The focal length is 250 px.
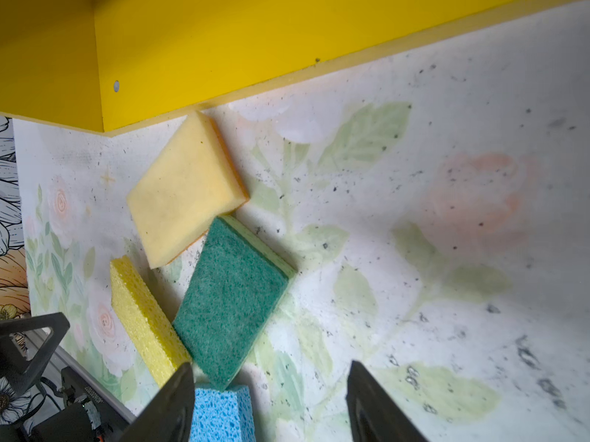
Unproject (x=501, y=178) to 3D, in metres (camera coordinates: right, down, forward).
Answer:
(0.092, -0.018, 0.123)

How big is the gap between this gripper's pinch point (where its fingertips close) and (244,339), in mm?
88

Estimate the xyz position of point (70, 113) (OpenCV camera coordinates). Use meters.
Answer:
(-0.211, -0.095, 0.217)

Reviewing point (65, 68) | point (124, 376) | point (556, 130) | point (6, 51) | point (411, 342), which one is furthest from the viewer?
point (124, 376)

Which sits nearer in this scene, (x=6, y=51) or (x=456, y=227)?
(x=456, y=227)

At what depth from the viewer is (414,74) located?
13.5 centimetres

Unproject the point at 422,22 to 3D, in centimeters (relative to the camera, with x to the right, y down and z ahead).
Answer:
(5.6, -8.3, 12.2)

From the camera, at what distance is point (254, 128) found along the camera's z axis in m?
0.178

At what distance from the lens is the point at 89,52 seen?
23.1cm

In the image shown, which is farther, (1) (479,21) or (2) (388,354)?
(2) (388,354)

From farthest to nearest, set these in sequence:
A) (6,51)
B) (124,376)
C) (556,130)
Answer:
1. (124,376)
2. (6,51)
3. (556,130)

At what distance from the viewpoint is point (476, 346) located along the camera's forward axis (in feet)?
0.427

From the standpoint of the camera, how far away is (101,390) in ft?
1.030

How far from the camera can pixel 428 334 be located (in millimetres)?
139

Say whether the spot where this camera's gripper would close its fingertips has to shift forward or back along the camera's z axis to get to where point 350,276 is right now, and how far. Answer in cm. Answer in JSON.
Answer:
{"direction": "forward", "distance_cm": 6.4}

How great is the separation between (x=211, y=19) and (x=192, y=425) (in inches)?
12.01

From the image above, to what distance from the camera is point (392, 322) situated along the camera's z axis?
0.480 feet

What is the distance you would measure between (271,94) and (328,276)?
0.119m

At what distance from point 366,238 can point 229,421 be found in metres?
0.166

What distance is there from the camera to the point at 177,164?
0.186 m

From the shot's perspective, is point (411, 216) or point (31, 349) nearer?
point (411, 216)

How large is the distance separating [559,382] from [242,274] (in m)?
0.164

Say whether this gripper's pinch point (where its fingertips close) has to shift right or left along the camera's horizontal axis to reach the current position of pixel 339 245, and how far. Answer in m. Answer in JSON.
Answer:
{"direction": "right", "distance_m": 0.037}

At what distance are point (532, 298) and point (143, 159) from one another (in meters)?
0.296

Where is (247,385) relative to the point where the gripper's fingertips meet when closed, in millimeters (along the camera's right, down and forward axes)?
(-29, 74, 107)

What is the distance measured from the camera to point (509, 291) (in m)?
0.124

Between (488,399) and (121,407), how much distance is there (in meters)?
0.394
